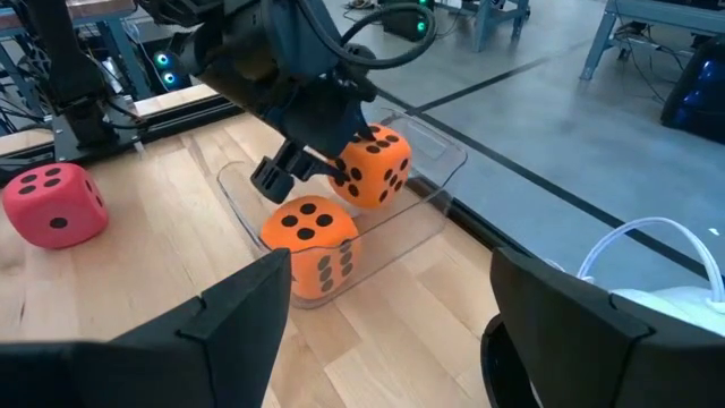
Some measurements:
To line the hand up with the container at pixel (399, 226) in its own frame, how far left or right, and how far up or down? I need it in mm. 31 mm right and 109 mm down
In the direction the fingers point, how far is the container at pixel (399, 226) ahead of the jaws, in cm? 27.4 cm
